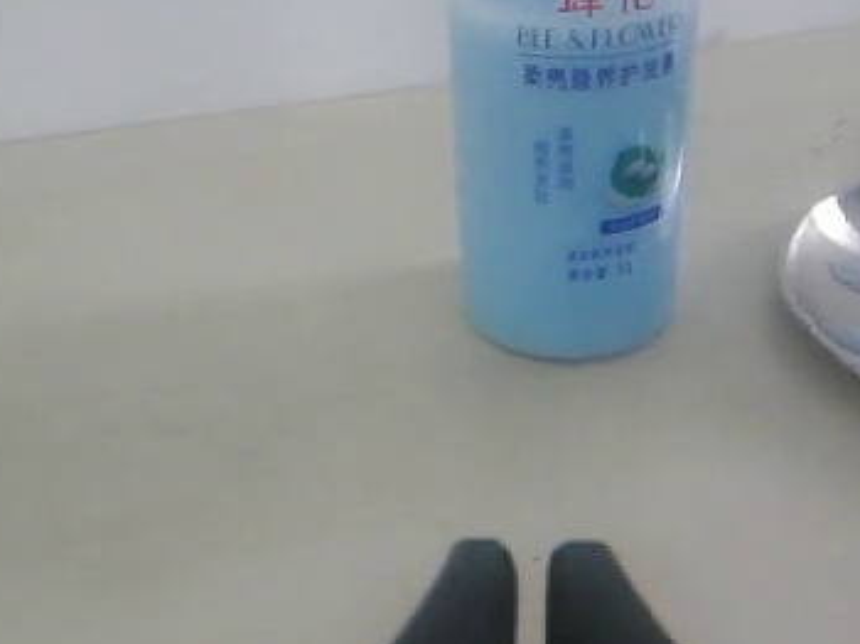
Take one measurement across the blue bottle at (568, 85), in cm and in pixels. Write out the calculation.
Real size ≈ 8.1 cm
Endpoints: (452, 84), (690, 88)
Size in pixels = √((690 − 452)² + (88 − 84)²) = 238 px
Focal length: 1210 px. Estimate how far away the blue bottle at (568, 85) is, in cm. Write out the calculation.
Distance = focal length × real size / size in pixels = 1210 × 8.1 / 238 = 41.2 cm
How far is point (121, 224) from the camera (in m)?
0.552
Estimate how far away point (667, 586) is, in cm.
36.3
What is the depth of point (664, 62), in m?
0.399
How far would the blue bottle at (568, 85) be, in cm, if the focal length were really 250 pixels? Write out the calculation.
Distance = focal length × real size / size in pixels = 250 × 8.1 / 238 = 8.5 cm
